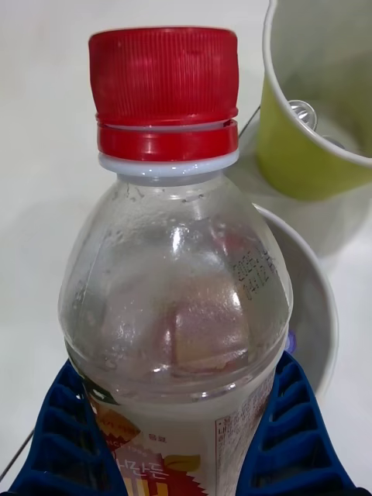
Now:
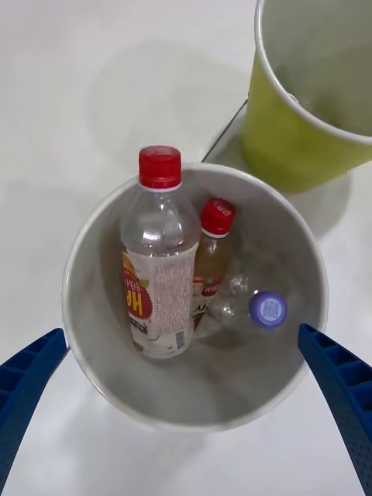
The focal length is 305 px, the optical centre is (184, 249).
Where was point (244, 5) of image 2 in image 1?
[259, 4]
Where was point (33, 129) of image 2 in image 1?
[48, 143]
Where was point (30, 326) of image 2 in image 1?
[49, 337]
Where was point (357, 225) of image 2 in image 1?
out of view
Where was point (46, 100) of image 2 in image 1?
[59, 113]
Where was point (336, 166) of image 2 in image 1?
[354, 186]
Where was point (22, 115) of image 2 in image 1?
[37, 130]
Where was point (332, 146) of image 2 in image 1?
[348, 172]
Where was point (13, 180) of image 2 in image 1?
[30, 194]
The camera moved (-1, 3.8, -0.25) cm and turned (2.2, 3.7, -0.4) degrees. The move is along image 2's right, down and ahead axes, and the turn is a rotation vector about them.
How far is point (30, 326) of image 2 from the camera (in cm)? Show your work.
In image 1: (49, 337)
Lens distortion: small
Corrected for the turn = (49, 337) rotated by (-2.2, -3.7, 0.4) degrees = (22, 352)
Shift in y = 352 − 326 = 26 px
Pixels from centre = 352 − 249 = 103 px
Depth = (focal length × move down − pixels from centre × move ahead) ÷ shift = (305 × 3.8 − 103 × (-0.25)) ÷ 26 = (1159 − (-25.75)) ÷ 26 = 1184.75 ÷ 26 = 45.6 cm
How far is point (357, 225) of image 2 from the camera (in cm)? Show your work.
In image 1: out of view, so can't triangulate
Depth ≈ 46.2 cm
